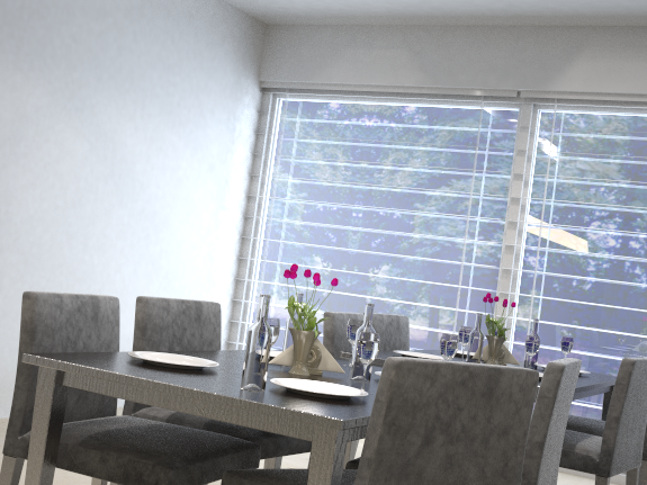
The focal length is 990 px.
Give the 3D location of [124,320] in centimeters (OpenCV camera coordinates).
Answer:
(-112, 44, 558)

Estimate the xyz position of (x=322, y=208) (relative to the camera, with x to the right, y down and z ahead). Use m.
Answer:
(-0.01, -0.22, 6.49)

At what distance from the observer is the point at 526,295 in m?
5.75

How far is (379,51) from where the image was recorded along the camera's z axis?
6.23m

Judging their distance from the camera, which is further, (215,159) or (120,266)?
(215,159)

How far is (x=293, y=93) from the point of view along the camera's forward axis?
6.60m

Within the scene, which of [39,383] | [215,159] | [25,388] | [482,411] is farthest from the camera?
[215,159]

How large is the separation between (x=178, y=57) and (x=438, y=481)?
4.28 meters

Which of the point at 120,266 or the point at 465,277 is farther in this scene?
the point at 465,277

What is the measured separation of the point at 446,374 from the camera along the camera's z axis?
188cm

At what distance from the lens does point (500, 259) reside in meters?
5.95

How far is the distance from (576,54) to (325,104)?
1678mm

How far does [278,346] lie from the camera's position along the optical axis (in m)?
6.54

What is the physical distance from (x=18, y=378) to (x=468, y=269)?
4.03 metres

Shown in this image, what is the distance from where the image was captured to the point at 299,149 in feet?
21.7

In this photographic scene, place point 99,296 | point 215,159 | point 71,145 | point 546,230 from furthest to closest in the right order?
point 215,159 > point 546,230 > point 71,145 > point 99,296

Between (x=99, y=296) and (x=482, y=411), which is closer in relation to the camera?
(x=482, y=411)

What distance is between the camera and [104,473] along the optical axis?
218cm

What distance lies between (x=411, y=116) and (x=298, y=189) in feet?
2.95

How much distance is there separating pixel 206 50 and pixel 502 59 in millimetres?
1778

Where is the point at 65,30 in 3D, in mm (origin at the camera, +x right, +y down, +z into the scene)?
(-1283, -1054, 4898)

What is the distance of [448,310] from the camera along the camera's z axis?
6057 mm

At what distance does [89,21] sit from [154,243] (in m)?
1.36
